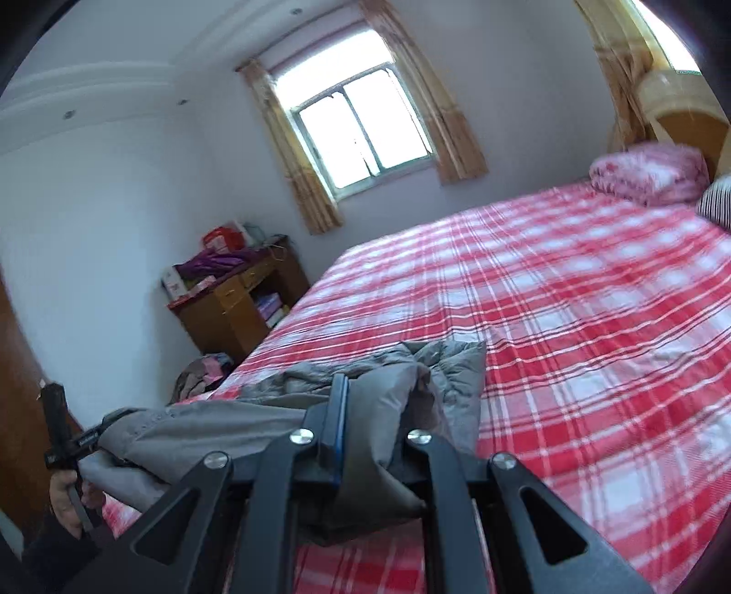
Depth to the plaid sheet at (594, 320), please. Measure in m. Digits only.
0.35
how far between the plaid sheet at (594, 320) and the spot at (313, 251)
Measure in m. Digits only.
2.50
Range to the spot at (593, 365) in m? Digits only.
0.29
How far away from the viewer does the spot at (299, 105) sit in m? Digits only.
1.99
